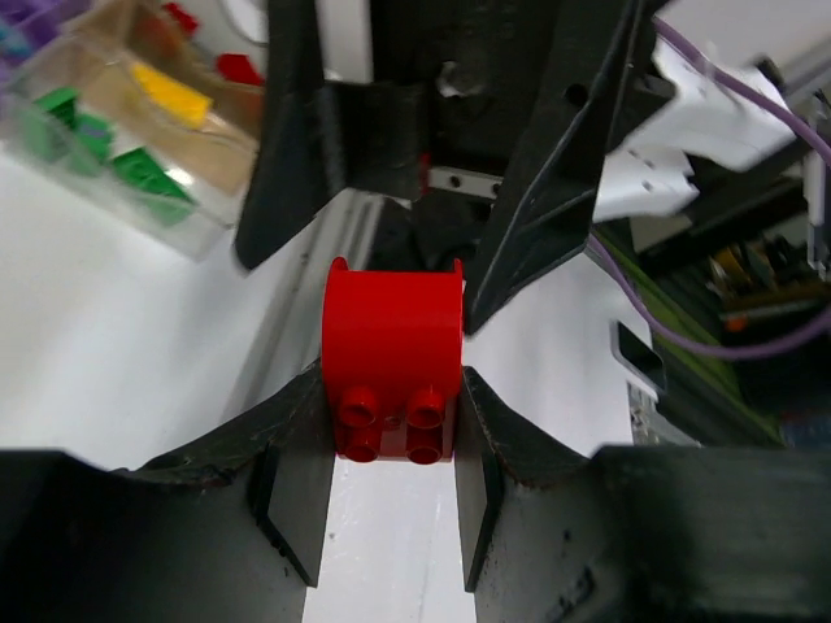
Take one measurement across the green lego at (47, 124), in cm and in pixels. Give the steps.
True size: about 4.6 cm
Edge pixels: (44, 160), (50, 92)
Size in pixels = sqrt((50 - 44)^2 + (160 - 92)^2) = 68 px
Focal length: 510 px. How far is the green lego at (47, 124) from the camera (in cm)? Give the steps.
Distance = focal length * true size / size in pixels = 510 * 4.6 / 68 = 34.5 cm
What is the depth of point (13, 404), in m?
0.31
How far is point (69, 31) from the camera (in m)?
0.35
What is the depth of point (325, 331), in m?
0.12
